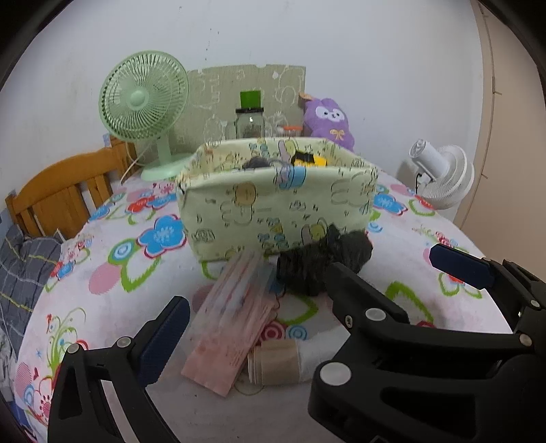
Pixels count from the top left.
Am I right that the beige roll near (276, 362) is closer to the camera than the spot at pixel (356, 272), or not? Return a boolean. true
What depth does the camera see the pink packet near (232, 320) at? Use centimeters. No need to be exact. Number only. 15
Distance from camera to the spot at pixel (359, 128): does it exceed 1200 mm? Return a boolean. false
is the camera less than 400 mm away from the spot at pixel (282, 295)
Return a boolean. true
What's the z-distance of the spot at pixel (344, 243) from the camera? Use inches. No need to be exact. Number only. 7
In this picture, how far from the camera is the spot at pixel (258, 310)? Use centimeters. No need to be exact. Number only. 16
